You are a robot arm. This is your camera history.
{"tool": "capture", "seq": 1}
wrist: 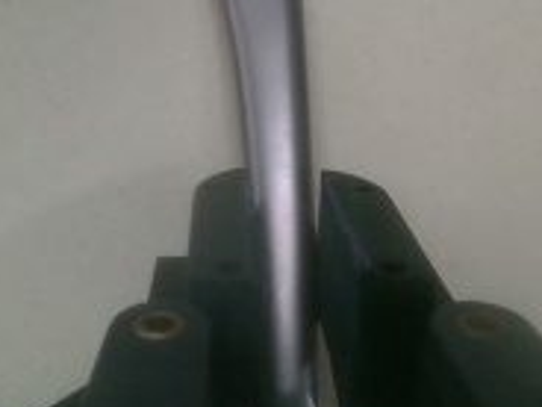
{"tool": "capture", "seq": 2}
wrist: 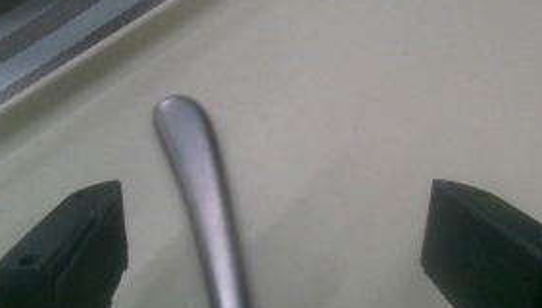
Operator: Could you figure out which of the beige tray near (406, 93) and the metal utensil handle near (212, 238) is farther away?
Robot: beige tray
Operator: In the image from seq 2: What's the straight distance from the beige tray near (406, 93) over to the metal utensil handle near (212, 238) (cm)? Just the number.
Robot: 9.1
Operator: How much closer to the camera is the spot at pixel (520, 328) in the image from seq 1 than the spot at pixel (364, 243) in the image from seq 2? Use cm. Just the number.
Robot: 6.1
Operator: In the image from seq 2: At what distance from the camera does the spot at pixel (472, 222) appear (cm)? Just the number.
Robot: 8.2
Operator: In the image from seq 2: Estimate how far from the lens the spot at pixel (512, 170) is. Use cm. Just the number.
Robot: 15.3
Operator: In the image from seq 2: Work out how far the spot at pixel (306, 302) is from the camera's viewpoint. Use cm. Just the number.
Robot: 12.4
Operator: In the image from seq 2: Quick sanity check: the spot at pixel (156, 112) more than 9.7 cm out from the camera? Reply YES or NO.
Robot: YES
